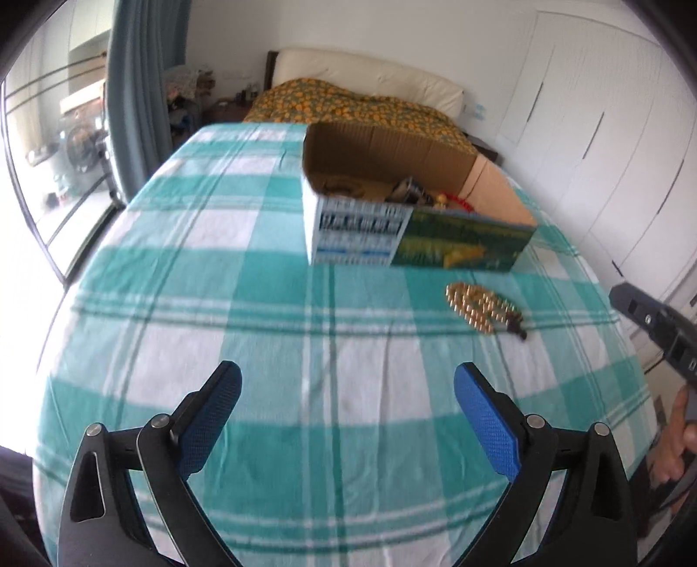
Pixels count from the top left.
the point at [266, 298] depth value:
9.4 inches
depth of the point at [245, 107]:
68.5 inches
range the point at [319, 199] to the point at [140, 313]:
7.7 inches
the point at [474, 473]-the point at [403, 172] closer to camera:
The point at [474, 473]
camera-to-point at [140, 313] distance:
7.7 inches
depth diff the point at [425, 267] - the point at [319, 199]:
3.3 inches
